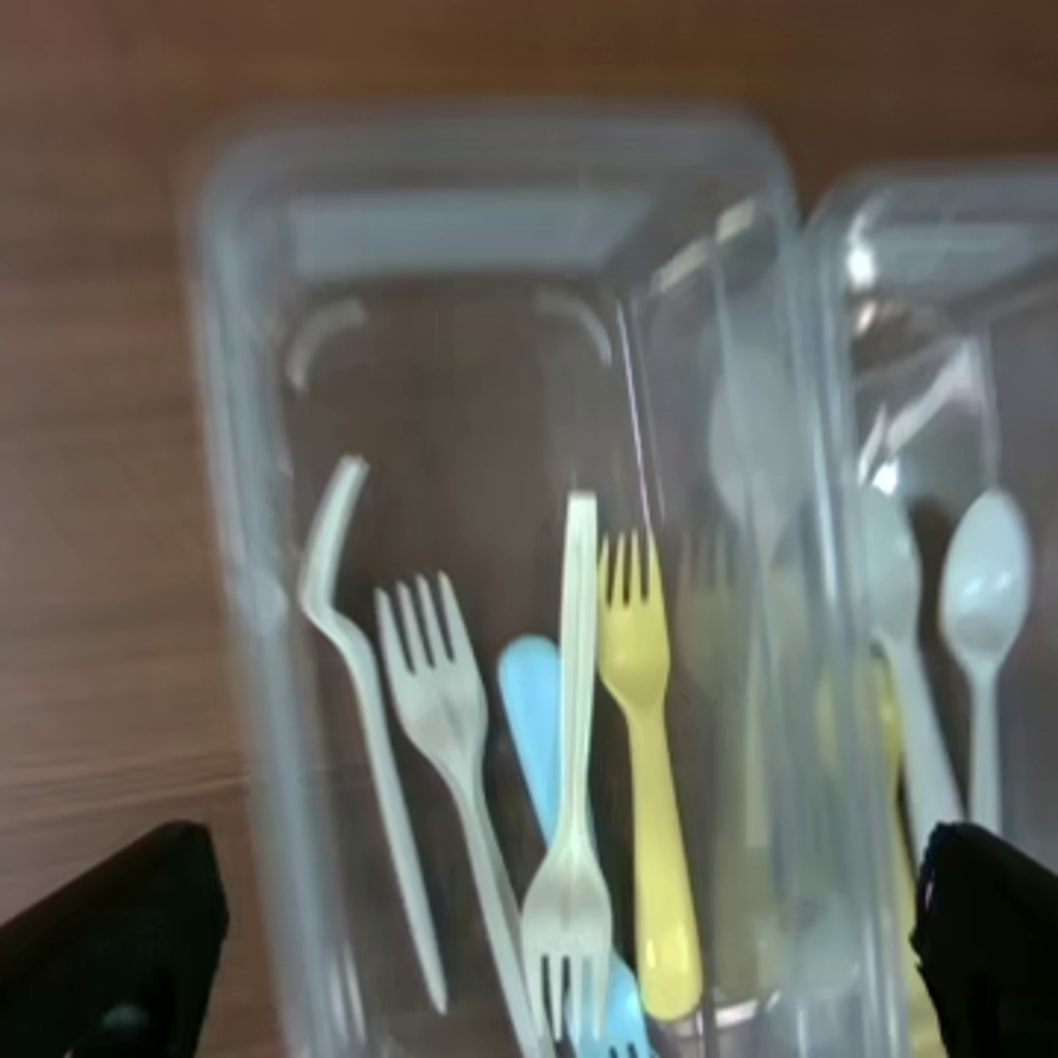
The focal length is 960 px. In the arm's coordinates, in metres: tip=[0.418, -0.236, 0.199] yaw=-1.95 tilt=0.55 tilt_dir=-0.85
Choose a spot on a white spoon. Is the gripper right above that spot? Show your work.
White spoon: at (985, 559)
Going straight down, the gripper lands at: (394, 653)
Offset right in the picture: about 0.205 m
Offset up in the picture: about 0.032 m
Picture right, in the arm's axes = (cos(yaw), sin(yaw)) = (cos(-1.95), sin(-1.95)) = (-0.370, -0.929)
Picture up, in the arm's axes = (-sin(yaw), cos(yaw)) = (0.929, -0.370)
Move = offset right * picture right + offset up * picture up = 0.205 * (-0.370, -0.929) + 0.032 * (0.929, -0.370) = (-0.046, -0.202) m
Target = tip + move = (0.418, -0.236) + (-0.046, -0.202) = (0.372, -0.438) m
Length of the move = sqrt((-0.046)^2 + (-0.202)^2) = 0.207 m
Lined up (within 0.02 m)? 0.207 >= 0.02, so no
